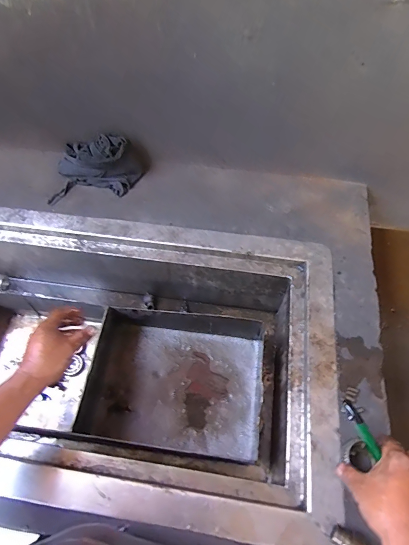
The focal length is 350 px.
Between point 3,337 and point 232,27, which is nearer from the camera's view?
point 232,27

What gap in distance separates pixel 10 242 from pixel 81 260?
0.547 feet

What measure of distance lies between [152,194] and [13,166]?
0.371 meters

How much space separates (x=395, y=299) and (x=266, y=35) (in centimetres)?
62.2

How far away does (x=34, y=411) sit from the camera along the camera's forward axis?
0.779m

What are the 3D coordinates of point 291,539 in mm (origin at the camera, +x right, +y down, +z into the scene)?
(121, 372, 484)

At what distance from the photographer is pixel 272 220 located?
0.774 metres

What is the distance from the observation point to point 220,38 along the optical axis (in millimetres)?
600

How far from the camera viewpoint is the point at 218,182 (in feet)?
2.720

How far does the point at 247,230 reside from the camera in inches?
30.12

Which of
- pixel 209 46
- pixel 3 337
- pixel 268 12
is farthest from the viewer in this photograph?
pixel 3 337

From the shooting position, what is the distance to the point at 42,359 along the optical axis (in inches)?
20.65

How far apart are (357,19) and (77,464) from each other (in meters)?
0.827

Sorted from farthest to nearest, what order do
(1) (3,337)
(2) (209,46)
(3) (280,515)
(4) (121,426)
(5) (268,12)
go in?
(1) (3,337) > (4) (121,426) > (2) (209,46) > (5) (268,12) > (3) (280,515)

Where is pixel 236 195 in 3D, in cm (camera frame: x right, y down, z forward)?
(7.4, -18.0, 80.6)

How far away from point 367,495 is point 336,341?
251mm

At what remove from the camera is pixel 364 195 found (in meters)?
0.803

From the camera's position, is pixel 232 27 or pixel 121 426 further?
pixel 121 426

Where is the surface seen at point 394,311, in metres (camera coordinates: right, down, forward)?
(0.440, 0.089, 0.804)

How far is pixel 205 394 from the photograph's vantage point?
2.546ft

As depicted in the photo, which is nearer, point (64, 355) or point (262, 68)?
point (64, 355)

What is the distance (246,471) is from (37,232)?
2.242ft

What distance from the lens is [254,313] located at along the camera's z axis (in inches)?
34.34
